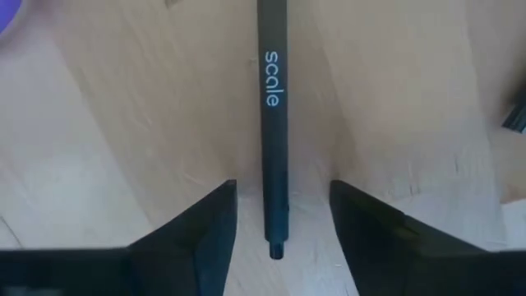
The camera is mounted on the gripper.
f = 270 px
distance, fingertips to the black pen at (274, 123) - 3.1 cm
